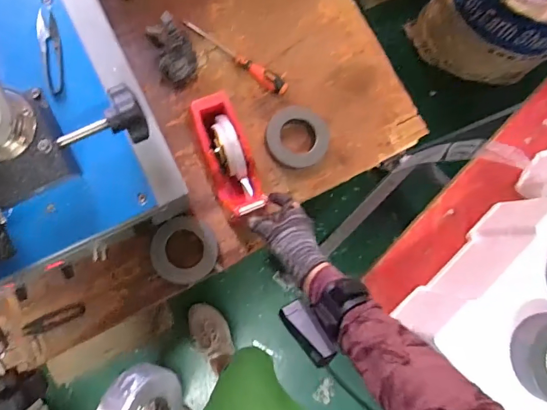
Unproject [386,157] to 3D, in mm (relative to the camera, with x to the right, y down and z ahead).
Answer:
(195, -89, 742)

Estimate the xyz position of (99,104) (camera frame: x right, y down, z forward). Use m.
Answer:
(-0.213, -0.123, 0.445)

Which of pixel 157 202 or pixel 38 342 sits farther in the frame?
pixel 38 342

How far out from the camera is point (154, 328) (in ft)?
3.991

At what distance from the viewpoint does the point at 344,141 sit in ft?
2.338

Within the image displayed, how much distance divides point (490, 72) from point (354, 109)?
32.79 inches

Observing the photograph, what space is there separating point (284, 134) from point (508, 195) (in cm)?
38.4

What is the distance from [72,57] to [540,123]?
773mm

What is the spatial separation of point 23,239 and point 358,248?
109.4 centimetres

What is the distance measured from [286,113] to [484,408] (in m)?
0.469

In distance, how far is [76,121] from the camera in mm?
435

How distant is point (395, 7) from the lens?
1429 mm

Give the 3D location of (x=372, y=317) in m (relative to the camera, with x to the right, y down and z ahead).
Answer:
(0.099, 0.116, 0.450)

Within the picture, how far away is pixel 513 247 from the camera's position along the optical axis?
0.605 m

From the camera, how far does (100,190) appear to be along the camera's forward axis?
44.5cm

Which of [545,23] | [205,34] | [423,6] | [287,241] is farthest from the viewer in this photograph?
[423,6]

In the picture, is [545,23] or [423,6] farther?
[423,6]

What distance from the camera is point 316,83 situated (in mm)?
711

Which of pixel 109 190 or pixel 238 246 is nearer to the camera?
pixel 109 190

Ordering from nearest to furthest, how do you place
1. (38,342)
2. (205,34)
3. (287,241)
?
(287,241)
(38,342)
(205,34)

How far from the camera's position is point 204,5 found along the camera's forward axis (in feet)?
2.259

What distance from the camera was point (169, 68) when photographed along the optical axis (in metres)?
0.630

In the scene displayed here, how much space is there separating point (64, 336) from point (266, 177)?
0.418 metres
